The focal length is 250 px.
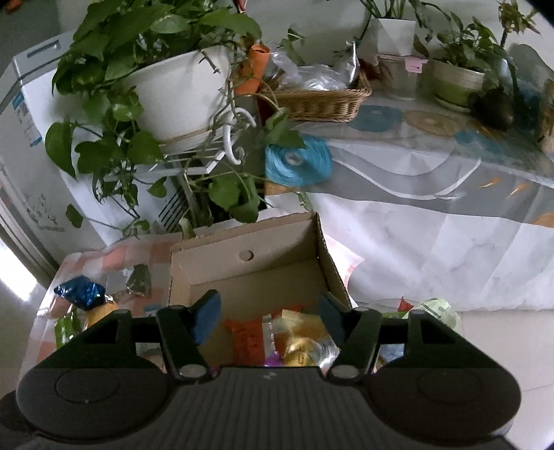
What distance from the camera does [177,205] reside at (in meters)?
0.705

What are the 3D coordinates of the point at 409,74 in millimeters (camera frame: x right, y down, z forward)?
(297, -344, 408)

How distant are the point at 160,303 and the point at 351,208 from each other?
347 millimetres

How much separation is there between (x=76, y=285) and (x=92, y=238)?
166mm

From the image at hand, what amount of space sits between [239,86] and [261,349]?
1.268 ft

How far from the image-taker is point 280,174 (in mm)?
407

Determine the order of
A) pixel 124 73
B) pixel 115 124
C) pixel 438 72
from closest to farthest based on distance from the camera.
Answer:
1. pixel 124 73
2. pixel 115 124
3. pixel 438 72

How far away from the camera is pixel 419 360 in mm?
55

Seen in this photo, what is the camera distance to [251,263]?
345 millimetres

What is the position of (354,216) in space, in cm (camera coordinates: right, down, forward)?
(14.9, -3.5, 43.3)

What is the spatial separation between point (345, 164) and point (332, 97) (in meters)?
0.111

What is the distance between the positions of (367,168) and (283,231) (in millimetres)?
160

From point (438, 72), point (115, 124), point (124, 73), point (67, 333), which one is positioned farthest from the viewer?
point (438, 72)

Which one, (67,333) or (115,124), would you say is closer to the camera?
(115,124)

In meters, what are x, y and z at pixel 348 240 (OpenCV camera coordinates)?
(0.149, 0.008, 0.472)

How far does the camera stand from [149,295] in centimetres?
37.2

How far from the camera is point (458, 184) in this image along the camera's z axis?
12.17 inches

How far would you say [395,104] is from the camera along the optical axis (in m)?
0.438

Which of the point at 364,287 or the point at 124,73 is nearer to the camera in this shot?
the point at 124,73

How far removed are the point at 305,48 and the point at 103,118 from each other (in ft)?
1.656

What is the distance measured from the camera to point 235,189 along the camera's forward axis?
354mm

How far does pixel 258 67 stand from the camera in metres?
0.351

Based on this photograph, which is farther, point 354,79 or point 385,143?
point 354,79
